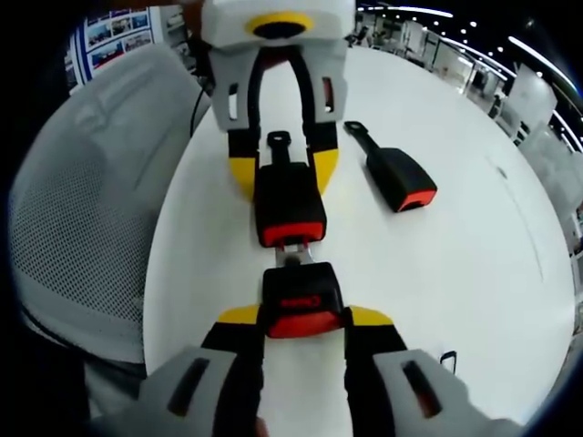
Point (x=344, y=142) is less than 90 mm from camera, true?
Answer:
Nope.
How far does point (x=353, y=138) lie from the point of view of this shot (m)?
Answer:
The depth is 0.228 m.
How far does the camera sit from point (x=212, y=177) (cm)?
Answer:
About 19.1 cm from the camera.
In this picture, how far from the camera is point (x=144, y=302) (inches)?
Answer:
I'd say 4.7 in.
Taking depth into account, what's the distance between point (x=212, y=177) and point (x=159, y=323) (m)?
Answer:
Looks like 0.156 m.
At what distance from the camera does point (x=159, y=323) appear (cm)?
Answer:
About 11.3 cm from the camera.
